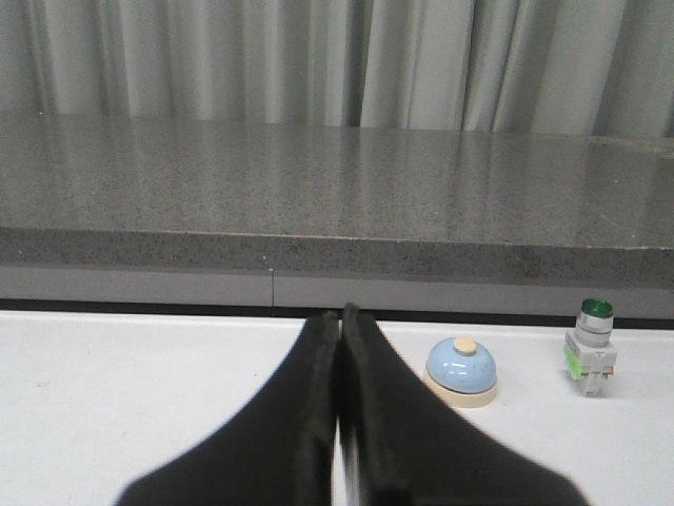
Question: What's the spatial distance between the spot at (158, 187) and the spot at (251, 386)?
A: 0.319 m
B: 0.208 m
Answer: A

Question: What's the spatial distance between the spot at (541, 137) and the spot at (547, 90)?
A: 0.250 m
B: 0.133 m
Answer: B

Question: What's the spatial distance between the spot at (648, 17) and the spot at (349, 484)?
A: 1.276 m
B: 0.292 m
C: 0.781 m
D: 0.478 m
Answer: A

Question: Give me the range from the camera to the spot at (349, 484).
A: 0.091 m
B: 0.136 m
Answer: A

